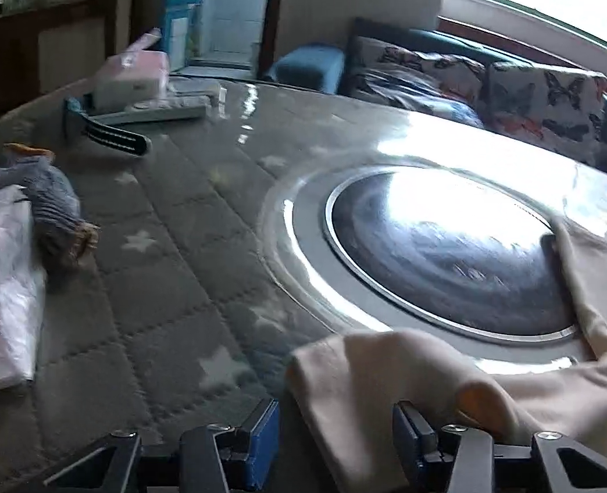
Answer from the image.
### Judging from the image, how far is the spot at (321, 394) from the spot at (601, 123), in mm? Digits only.
2176

### At what distance from the camera does the spot at (444, 389) appear, in mm? Digits only.
134

### How far is the spot at (140, 32) away from the spot at (444, 389), in mm? Digits only.
2520

### Now determine: the spot at (227, 57) or the spot at (601, 123), which is farther from the camera?
spot at (227, 57)

### Which is nearer to the camera, would you say: the spot at (247, 412) or the spot at (584, 234)?
spot at (247, 412)

### Check whether the spot at (321, 394) lies at a greater depth than the spot at (140, 32). Reply YES or NO.
NO

### dist the spot at (227, 57) to the spot at (584, 234), in mm? Digits only.
3937

